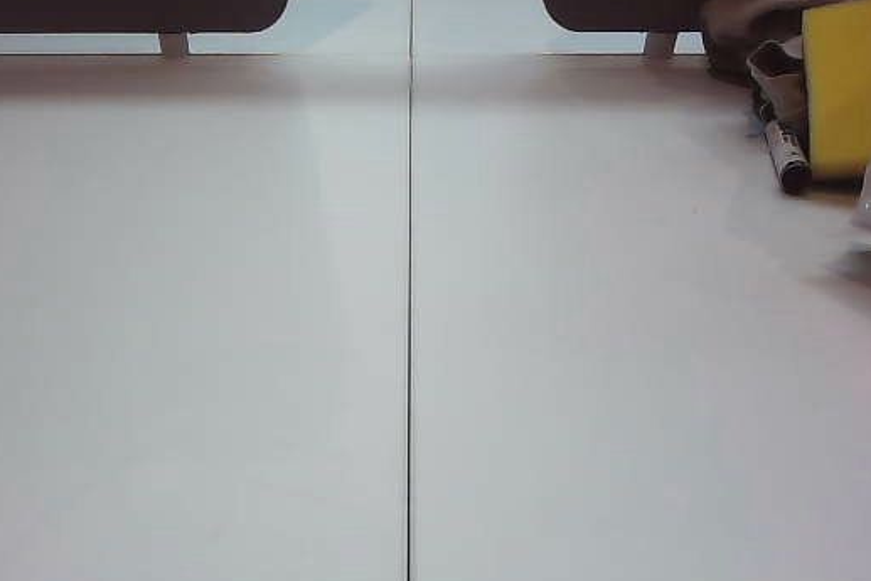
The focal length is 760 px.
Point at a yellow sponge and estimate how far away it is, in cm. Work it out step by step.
Location: (843, 29)
Edges: (841, 4), (841, 177)
Apparent size = 177 - 4 = 173 px
Actual size ≈ 10.4 cm
Depth = focal length * actual size / apparent size = 760 * 10.4 / 173 = 45.7 cm
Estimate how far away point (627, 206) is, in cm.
42.9
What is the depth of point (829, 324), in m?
0.34
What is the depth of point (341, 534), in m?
0.25
